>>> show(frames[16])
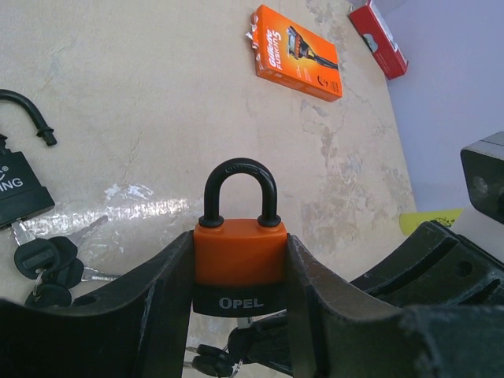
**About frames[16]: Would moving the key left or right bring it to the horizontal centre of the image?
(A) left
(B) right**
(B)

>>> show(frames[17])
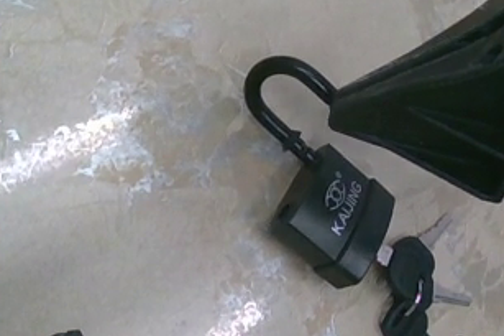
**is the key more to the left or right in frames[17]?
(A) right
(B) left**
(A)

